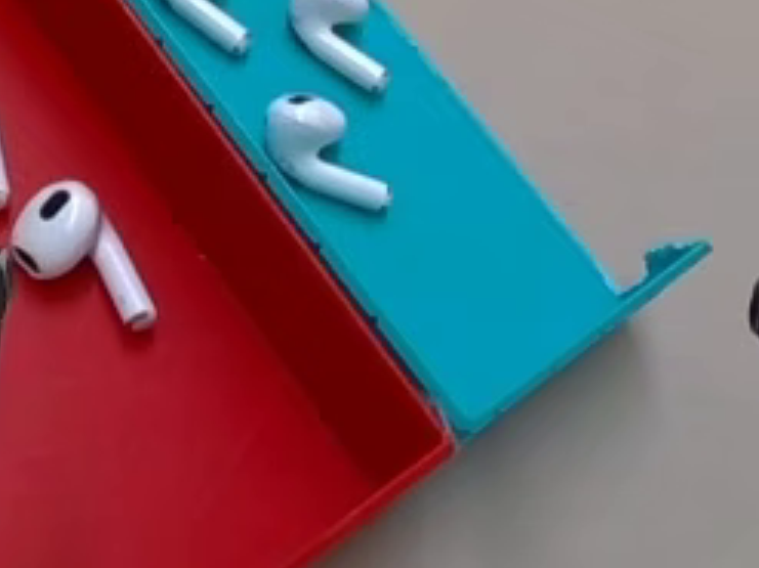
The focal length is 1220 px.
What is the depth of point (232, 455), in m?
0.216
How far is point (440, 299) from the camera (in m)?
0.247
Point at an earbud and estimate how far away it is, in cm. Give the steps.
Location: (302, 124)
Edges: (282, 95), (351, 204)
Size in the image = sqrt((351 - 282)^2 + (204 - 95)^2) = 129 px
Physical size ≈ 2.6 cm
Distance = focal length * physical size / size in the image = 1220 * 2.6 / 129 = 24.6 cm
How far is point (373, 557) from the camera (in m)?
0.216
